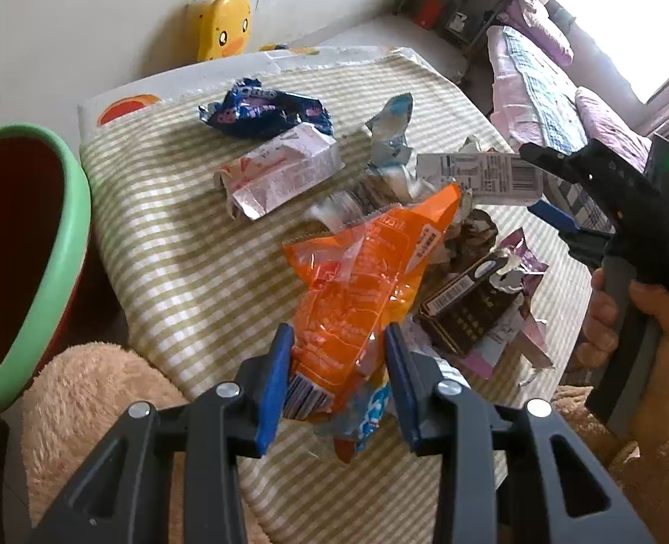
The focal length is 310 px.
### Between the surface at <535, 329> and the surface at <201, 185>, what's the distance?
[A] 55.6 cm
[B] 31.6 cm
B

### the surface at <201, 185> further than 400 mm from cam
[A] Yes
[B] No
B

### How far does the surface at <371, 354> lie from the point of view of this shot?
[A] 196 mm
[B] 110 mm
B

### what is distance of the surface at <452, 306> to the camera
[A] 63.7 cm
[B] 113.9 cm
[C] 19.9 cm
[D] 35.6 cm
C

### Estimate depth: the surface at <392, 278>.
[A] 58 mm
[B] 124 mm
B

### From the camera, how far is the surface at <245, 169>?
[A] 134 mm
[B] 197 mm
B

